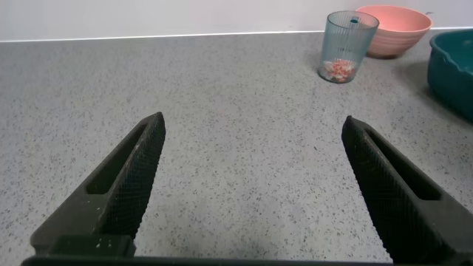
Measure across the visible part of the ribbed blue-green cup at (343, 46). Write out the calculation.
Real size ≈ 7.3 cm
Edges: (323, 42), (365, 51)
Size in pixels = √((365 − 323)² + (51 − 42)²) = 43 px
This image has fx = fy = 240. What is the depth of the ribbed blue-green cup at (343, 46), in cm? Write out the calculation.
Distance = focal length × real size / size in pixels = 240 × 7.3 / 43 = 40.7 cm
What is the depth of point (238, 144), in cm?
35.7
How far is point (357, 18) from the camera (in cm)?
43.5
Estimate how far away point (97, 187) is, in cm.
7.8
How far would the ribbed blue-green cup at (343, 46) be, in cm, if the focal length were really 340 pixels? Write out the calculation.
Distance = focal length × real size / size in pixels = 340 × 7.3 / 43 = 57.7 cm
